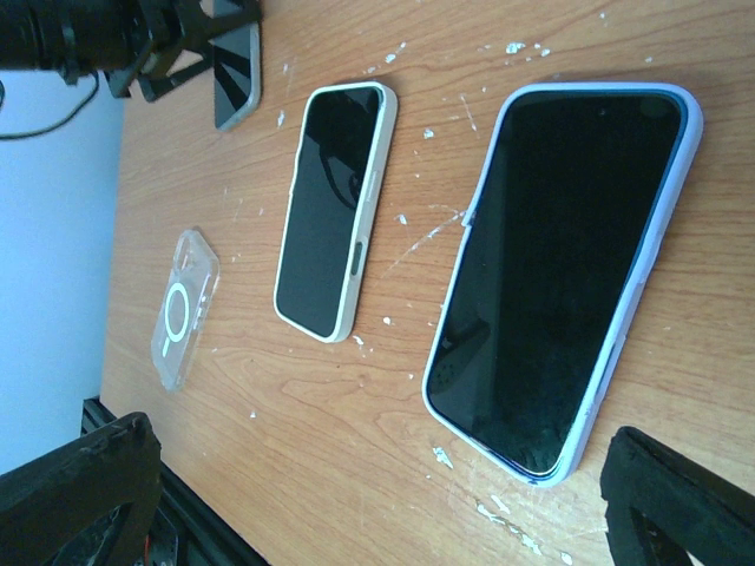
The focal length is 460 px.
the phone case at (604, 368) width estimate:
8 cm
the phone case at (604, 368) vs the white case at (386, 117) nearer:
The phone case
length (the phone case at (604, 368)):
15 cm
